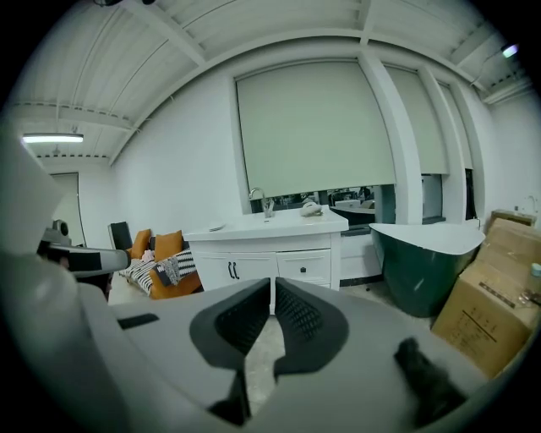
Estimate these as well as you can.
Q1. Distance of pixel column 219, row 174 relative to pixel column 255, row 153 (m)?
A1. 0.450 meters.

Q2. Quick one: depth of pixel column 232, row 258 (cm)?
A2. 76.4 centimeters.

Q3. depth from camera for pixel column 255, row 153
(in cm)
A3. 129.7 centimeters.

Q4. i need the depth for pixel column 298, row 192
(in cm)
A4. 126.3 centimeters.

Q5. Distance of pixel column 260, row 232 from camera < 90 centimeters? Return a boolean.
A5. True

